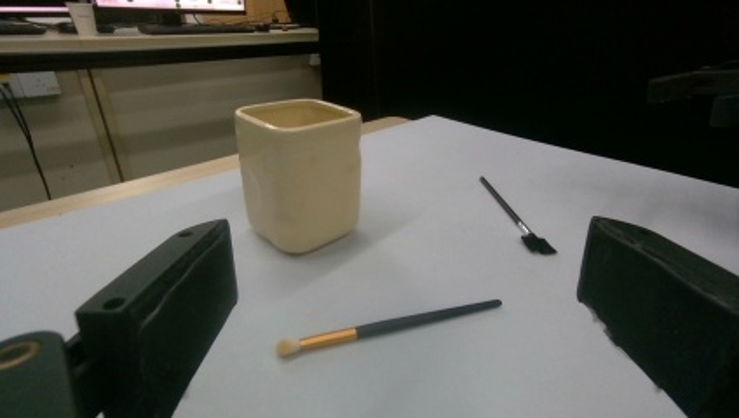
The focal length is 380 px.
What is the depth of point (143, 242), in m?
0.325
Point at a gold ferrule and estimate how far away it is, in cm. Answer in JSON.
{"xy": [330, 338], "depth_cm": 23.3}
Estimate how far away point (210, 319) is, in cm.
7.9
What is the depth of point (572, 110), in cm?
108.0
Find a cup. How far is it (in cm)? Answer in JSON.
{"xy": [298, 173], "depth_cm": 27.4}
